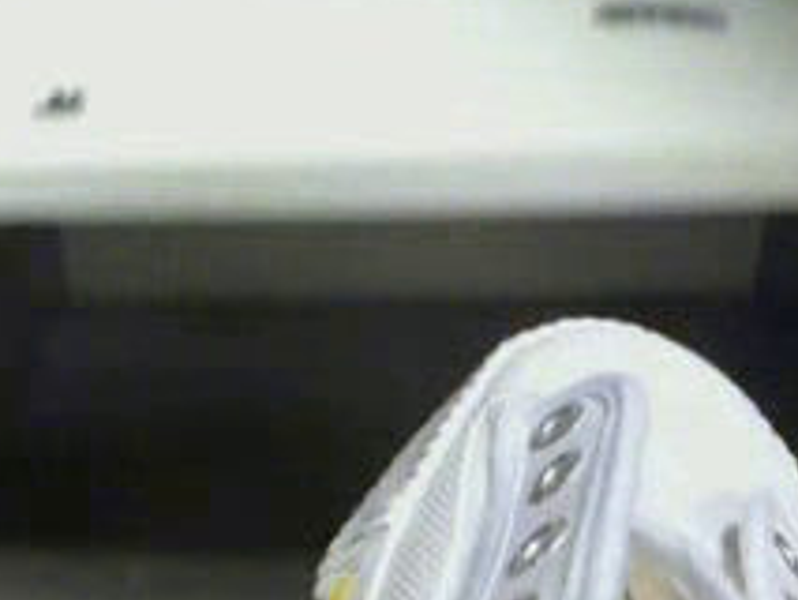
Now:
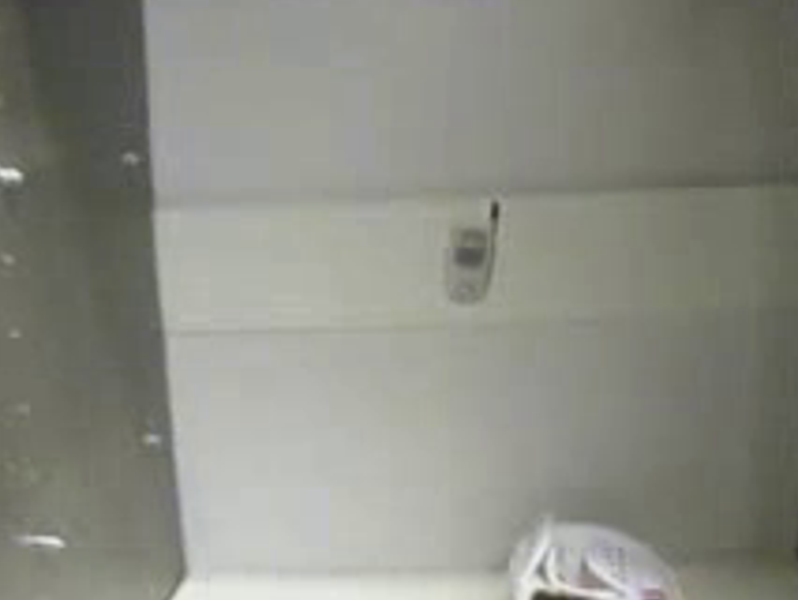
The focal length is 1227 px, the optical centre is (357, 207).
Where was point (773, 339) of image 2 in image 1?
out of view
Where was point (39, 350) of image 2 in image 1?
out of view
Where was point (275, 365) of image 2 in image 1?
out of view
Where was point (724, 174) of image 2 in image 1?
out of view
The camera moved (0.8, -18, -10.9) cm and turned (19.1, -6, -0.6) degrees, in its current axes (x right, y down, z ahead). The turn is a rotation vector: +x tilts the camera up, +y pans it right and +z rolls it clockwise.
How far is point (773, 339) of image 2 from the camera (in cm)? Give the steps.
In image 1: out of view, so can't triangulate
Estimated depth ≈ 62.0 cm
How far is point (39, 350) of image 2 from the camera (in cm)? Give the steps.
In image 1: out of view, so can't triangulate
Estimated depth ≈ 46.1 cm
